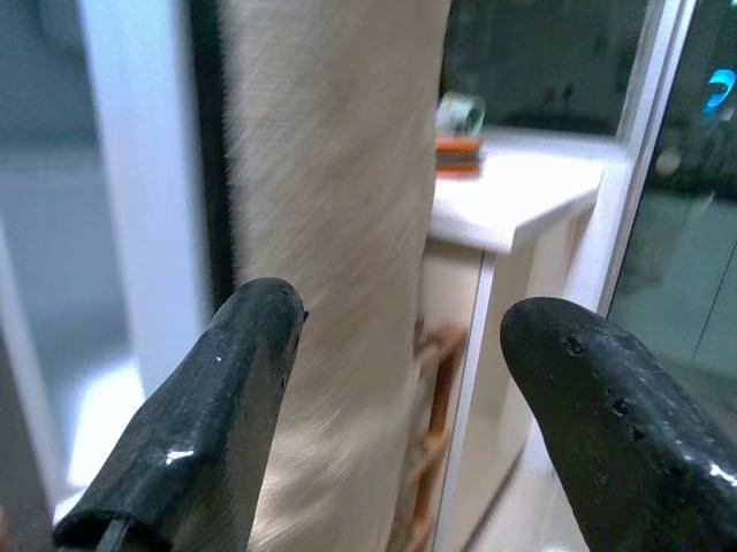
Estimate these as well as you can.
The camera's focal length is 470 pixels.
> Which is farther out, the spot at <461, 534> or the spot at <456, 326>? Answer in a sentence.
Ranking the spot at <461, 534> and the spot at <456, 326> by depth, the farther comes out as the spot at <461, 534>.
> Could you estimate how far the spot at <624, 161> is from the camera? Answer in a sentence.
In this image, the depth of the spot at <624, 161> is roughly 36.4in.
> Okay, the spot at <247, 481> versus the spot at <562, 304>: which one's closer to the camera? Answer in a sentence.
Looking at the spot at <247, 481> and the spot at <562, 304>, the camera sits closer to the spot at <247, 481>.
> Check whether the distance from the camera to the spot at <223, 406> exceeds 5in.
No.
